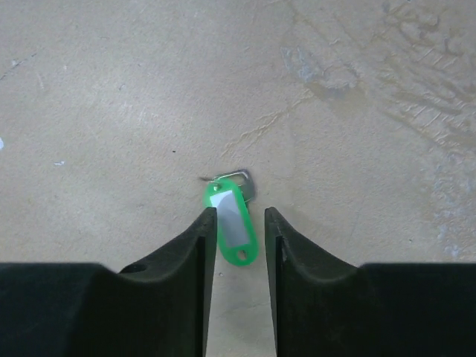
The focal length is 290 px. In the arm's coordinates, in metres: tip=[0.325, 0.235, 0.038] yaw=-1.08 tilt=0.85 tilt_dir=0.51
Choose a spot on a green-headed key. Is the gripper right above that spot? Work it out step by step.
Green-headed key: pixel (234, 220)
Where the gripper would land: (241, 208)
Gap right in the image ≈ -0.004 m
Gap up in the image ≈ -0.007 m
Image right, in the arm's axes = (cos(yaw), sin(yaw)) = (cos(-1.08), sin(-1.08)) = (0.471, -0.882)
Image up, in the arm's axes = (-sin(yaw), cos(yaw)) = (0.882, 0.471)
Move = gap right × image right + gap up × image up = -0.004 × (0.471, -0.882) + (-0.007) × (0.882, 0.471) = (-0.008, 0.000) m
Target = tip + move = (0.325, 0.235) + (-0.008, 0.000) = (0.317, 0.235) m
Distance to move = √((-0.008)² + 0.000²) = 0.008 m
Lined up (within 0.02 m)? 0.008 < 0.02, so yes
